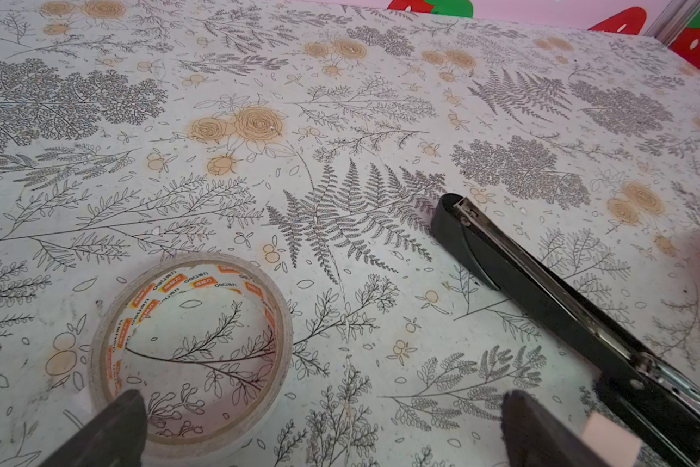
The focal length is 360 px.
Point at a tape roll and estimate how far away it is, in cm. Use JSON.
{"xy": [195, 328], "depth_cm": 19.9}
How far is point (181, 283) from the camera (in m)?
0.203
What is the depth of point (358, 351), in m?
0.208
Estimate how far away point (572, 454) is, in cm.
6.9
